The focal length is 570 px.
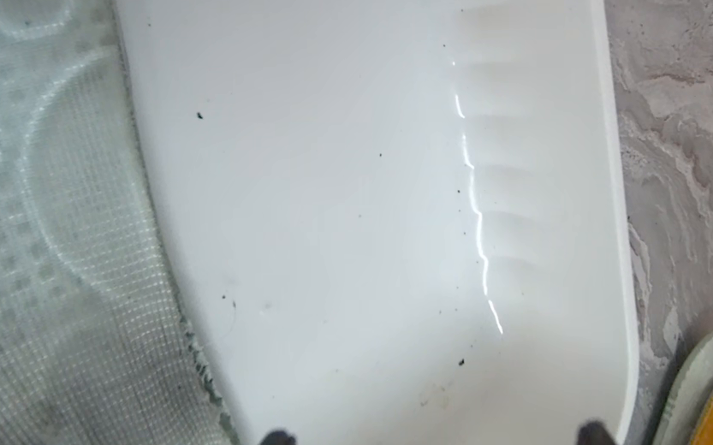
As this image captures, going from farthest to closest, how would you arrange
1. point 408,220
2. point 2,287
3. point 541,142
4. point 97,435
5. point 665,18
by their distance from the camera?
point 665,18, point 408,220, point 541,142, point 97,435, point 2,287

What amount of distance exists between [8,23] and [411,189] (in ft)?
0.477

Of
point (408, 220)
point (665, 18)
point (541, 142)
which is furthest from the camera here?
point (665, 18)

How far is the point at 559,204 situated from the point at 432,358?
0.292ft

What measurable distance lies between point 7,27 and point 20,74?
1.2cm

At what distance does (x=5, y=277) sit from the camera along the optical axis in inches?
6.87

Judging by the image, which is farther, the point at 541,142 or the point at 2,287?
the point at 541,142

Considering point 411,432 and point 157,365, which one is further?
point 411,432

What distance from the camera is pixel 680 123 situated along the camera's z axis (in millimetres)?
344

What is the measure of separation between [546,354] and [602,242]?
65mm

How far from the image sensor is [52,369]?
18.6 centimetres

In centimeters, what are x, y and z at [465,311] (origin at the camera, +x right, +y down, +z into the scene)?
(5.3, 3.8, 27.5)

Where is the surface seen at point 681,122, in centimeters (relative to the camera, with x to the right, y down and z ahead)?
(21.2, -5.9, 34.4)

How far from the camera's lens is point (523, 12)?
204 millimetres

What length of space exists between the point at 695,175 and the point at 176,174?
0.336 metres

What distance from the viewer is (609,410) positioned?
0.791ft

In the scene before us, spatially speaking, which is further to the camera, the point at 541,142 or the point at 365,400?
the point at 365,400

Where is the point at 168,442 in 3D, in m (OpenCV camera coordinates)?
(-0.058, 0.064, 0.209)

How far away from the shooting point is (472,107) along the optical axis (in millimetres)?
242

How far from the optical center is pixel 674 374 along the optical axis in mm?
397

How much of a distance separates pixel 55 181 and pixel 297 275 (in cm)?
8.4

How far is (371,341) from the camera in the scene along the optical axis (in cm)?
24.9

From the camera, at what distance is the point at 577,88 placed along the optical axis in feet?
0.659
